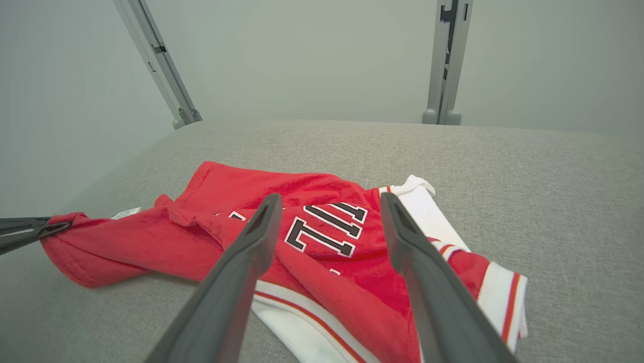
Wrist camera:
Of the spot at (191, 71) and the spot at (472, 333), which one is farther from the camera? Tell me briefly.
Looks like the spot at (191, 71).
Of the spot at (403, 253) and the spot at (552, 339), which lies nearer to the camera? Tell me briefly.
the spot at (403, 253)
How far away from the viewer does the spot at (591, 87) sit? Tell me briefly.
It's 0.560m away.
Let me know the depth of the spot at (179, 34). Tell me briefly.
Estimated at 0.890m.
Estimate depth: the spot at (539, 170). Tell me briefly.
Looks like 0.290m.
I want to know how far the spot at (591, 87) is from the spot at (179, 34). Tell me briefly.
Approximately 1.261m.
